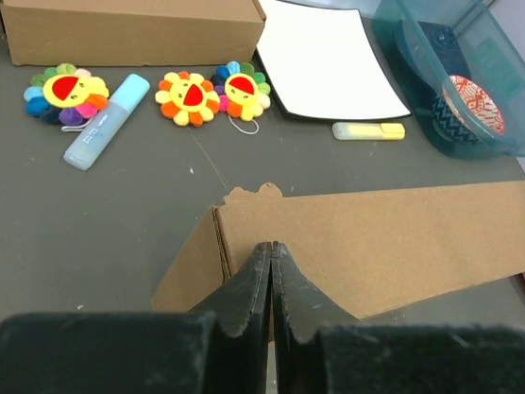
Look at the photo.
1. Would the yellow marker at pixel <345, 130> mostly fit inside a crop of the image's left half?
no
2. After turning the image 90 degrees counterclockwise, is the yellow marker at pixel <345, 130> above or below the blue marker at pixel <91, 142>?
above
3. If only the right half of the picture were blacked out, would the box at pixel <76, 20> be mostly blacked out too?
no
